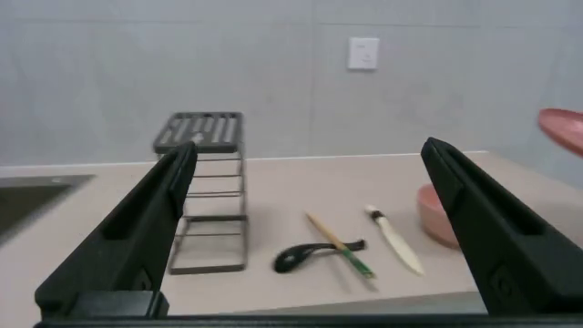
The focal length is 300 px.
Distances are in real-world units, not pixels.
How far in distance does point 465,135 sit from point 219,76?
0.829 metres

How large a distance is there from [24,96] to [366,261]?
3.187ft

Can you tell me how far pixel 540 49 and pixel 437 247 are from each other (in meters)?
0.881

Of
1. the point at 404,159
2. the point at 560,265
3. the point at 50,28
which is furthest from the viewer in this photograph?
the point at 404,159

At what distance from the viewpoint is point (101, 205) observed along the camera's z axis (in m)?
0.648

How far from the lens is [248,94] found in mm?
870

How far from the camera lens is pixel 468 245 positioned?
99 mm

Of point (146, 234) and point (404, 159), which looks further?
point (404, 159)

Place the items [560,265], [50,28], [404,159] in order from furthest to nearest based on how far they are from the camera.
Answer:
[404,159], [50,28], [560,265]

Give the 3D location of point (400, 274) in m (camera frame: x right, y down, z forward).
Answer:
(0.166, 0.160, 0.444)

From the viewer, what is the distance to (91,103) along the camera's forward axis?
834 millimetres

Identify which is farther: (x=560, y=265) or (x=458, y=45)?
(x=458, y=45)

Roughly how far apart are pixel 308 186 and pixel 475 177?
660mm

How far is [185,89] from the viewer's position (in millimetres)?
847

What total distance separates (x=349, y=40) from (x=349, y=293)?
27.86 inches

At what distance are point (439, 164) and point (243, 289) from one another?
36.6 centimetres

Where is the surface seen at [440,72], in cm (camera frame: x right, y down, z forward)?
(47.3, -29.7, 92.8)

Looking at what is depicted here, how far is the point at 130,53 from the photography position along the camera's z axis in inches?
31.52

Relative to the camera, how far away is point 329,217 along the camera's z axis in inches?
23.85

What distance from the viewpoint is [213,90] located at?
0.856 m

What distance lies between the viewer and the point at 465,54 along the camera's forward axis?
921 mm

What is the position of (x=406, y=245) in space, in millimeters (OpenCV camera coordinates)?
(198, 132, 502)
